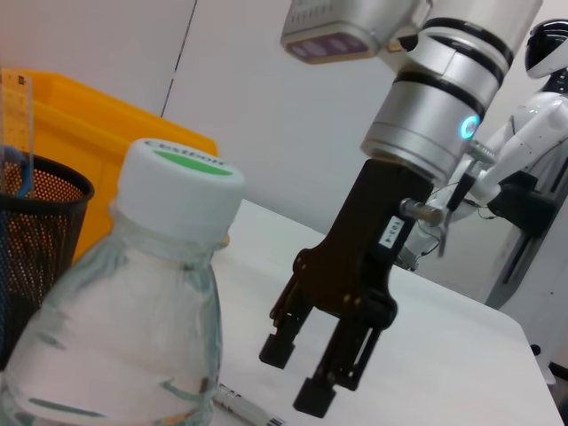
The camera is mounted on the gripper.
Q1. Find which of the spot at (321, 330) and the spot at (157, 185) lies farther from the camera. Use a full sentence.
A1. Measured from the camera, the farther of the spot at (321, 330) and the spot at (157, 185) is the spot at (321, 330).

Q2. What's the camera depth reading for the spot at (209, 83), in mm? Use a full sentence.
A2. The spot at (209, 83) has a depth from the camera of 819 mm.

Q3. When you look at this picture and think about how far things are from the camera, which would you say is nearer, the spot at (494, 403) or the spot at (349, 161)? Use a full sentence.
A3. In the comparison between the spot at (494, 403) and the spot at (349, 161), the closer to the camera is the spot at (494, 403).

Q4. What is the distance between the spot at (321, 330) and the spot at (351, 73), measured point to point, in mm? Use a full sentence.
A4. The segment joining the spot at (321, 330) and the spot at (351, 73) has a length of 426 mm.

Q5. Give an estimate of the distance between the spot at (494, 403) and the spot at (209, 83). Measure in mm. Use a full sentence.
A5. Measured in 3D, the distance from the spot at (494, 403) to the spot at (209, 83) is 578 mm.

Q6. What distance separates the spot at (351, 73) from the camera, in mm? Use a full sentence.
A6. The range from the camera to the spot at (351, 73) is 779 mm.

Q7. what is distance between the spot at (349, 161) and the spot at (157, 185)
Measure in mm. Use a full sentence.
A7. Measured point to point, the spot at (349, 161) and the spot at (157, 185) are 694 mm apart.

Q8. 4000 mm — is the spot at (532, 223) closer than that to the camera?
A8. yes

